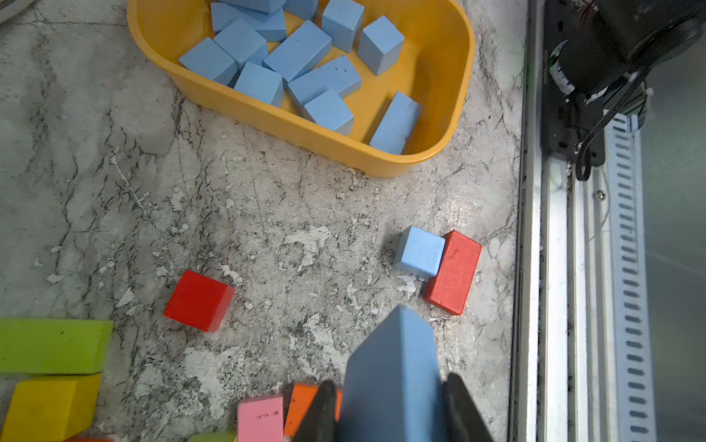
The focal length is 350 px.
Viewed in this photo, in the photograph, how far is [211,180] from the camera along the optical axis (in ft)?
0.914

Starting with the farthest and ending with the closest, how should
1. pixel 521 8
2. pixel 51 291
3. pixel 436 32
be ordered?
pixel 521 8, pixel 436 32, pixel 51 291

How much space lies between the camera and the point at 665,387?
0.302 meters

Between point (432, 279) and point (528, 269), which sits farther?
point (528, 269)

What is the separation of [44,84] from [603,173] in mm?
492

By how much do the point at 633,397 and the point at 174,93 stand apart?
0.455 meters

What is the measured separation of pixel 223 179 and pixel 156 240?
0.061 meters

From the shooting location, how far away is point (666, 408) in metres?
0.298

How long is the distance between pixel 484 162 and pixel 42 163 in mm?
348

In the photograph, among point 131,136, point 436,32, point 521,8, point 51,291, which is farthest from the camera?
point 521,8

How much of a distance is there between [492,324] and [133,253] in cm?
27.8

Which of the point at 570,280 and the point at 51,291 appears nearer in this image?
the point at 51,291

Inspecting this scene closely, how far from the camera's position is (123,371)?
0.810 feet

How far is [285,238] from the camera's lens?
0.912 feet

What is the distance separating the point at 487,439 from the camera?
6.8 centimetres

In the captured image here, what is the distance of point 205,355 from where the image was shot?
255mm

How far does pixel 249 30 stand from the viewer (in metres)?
0.274

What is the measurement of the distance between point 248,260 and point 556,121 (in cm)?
31.2

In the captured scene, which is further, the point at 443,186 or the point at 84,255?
the point at 443,186

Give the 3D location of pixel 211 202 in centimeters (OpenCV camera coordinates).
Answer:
(-10.6, -1.4, 27.5)

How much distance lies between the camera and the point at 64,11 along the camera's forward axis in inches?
11.31

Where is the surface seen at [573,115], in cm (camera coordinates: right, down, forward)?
(22.5, -10.1, 33.1)

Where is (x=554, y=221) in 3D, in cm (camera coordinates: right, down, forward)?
(19.2, 0.0, 31.8)
